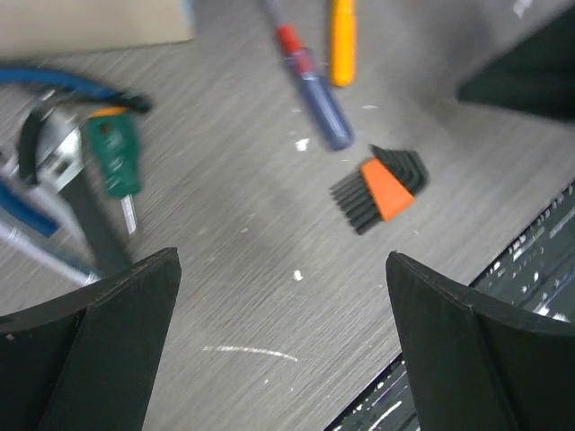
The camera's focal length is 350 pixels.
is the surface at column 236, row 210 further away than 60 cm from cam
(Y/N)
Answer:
N
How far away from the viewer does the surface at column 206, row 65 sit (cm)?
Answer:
Around 27.1 cm.
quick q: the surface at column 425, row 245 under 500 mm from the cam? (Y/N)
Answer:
Y
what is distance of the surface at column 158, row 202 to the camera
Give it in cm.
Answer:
Roughly 27.2 cm from the viewpoint.
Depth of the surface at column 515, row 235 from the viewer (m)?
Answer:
Close to 0.317 m.
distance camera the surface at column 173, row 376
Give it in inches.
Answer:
Approximately 11.1 in.
